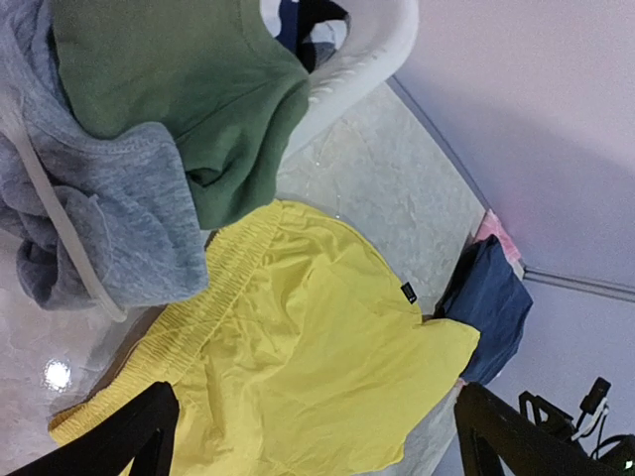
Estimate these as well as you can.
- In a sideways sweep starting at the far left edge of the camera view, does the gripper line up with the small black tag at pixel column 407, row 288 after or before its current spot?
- after
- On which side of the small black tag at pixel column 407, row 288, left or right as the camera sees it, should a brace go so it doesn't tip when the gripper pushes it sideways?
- right
